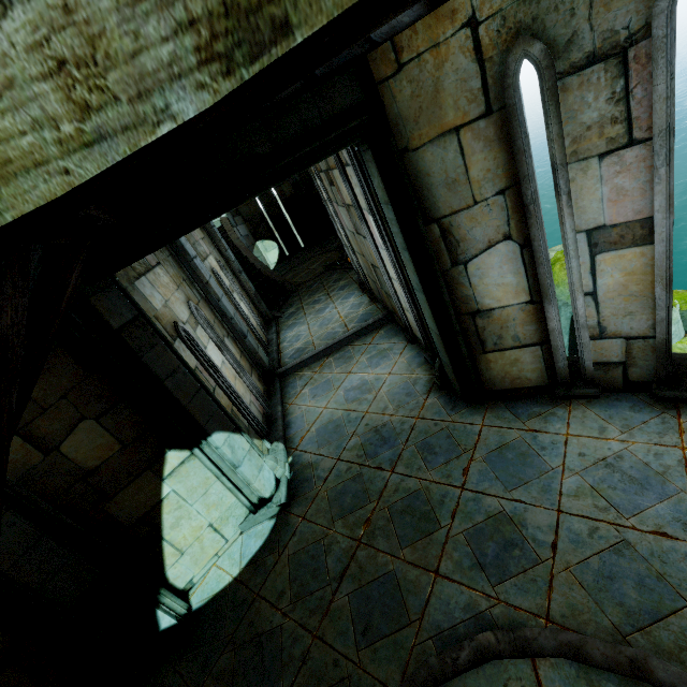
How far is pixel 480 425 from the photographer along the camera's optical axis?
4.50m

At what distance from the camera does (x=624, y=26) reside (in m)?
2.33

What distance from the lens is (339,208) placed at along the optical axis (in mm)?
7453

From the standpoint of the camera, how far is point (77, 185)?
900 mm

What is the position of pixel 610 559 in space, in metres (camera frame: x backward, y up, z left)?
(-2.86, -1.80, -2.22)

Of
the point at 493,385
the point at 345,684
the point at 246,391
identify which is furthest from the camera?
the point at 246,391

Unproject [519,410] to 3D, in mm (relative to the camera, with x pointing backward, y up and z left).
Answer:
(-4426, -864, -2261)

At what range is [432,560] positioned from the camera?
3447 mm

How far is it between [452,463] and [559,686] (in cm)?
205

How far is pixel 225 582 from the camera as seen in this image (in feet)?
14.0

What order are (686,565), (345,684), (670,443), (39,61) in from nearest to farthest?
(39,61), (686,565), (345,684), (670,443)

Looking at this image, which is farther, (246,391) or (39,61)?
(246,391)

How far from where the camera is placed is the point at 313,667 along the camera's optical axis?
3.16 m

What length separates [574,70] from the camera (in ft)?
8.41

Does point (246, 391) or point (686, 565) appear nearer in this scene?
point (686, 565)

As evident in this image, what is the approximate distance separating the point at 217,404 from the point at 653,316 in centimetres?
497

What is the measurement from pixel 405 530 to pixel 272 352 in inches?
241

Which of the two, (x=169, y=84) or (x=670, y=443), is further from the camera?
(x=670, y=443)

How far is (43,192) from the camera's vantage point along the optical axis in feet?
2.94

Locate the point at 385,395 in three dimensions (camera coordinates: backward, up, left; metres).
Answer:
(-5.83, -0.88, -0.72)

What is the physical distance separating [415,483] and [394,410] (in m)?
1.39

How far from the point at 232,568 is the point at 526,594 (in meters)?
3.41

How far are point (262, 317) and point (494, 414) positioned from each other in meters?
7.89
